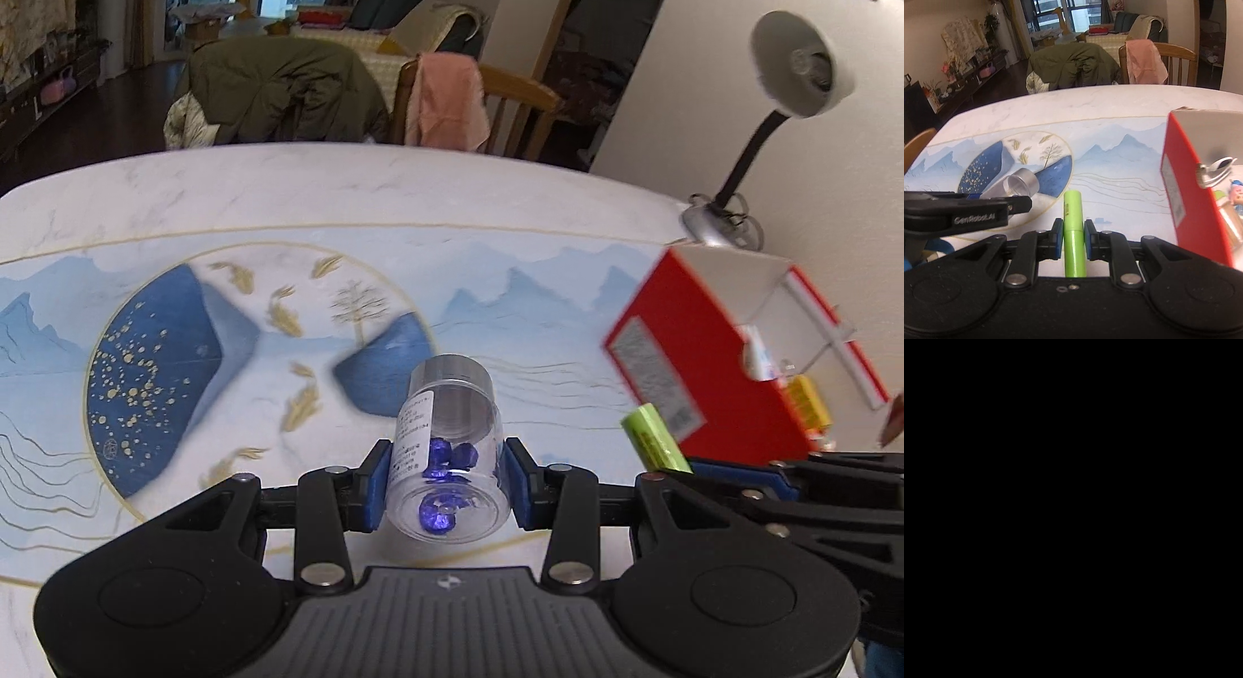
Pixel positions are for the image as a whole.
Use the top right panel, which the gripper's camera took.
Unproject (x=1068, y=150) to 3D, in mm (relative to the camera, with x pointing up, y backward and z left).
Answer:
(37, -372, 9)

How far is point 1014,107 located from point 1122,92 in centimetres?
32.5

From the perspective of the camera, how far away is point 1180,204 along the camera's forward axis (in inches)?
8.20

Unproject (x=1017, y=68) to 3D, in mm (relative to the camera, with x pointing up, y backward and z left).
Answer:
(2245, -3780, 1234)

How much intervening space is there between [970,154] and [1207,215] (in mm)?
485

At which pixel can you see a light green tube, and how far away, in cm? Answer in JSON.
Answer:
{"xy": [1075, 232], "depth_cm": 13.1}

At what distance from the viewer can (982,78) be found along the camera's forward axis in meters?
3.173

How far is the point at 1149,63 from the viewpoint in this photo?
903 mm

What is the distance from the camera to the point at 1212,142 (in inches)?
9.53

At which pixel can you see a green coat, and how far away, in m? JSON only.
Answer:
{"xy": [1073, 65], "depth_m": 1.101}

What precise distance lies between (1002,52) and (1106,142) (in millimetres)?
4605

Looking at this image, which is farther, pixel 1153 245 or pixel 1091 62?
pixel 1091 62

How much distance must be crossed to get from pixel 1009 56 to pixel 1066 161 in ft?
15.637

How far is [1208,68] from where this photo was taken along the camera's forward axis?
91.53 inches

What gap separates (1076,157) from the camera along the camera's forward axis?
354mm

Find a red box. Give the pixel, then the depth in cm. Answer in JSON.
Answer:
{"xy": [1196, 188], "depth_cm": 16.3}

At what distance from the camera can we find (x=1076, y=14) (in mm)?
3539

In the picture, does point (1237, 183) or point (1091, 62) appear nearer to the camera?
point (1237, 183)

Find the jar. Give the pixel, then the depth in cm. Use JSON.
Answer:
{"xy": [1021, 186], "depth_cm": 20.8}

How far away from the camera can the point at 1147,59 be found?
89.0 cm

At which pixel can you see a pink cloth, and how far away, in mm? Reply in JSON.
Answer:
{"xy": [1144, 63], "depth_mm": 907}

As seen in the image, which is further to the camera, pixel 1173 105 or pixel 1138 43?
pixel 1138 43
